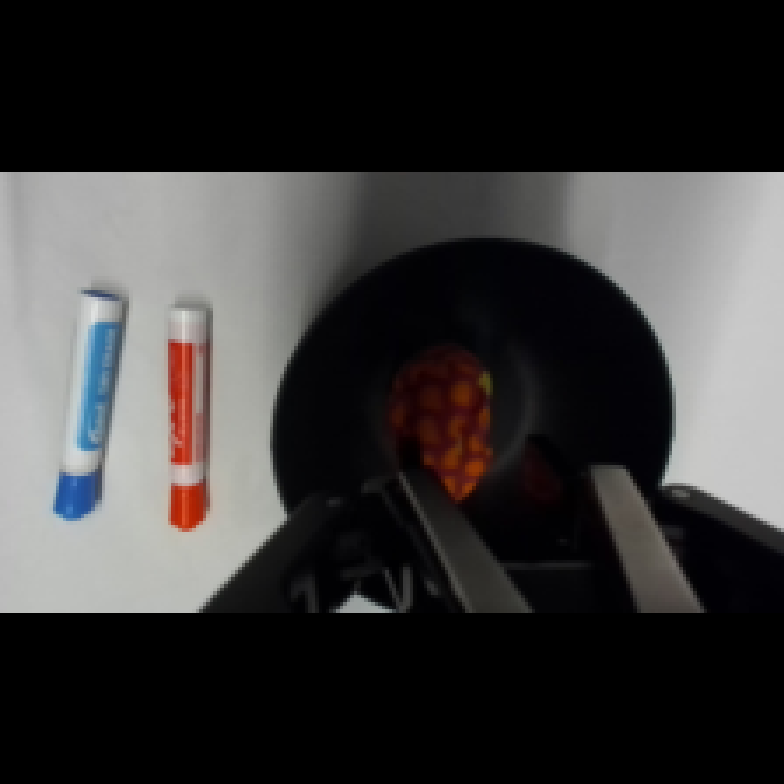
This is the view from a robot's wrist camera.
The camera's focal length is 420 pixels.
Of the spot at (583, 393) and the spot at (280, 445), the spot at (280, 445) is higher.
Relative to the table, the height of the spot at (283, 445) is 56 millimeters.
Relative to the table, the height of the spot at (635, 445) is 51 millimeters.
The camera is 227 millimeters above the table.
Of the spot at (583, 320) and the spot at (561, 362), the spot at (561, 362) is lower.
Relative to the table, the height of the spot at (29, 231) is 0 millimeters.
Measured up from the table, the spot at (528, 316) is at 19 millimeters.
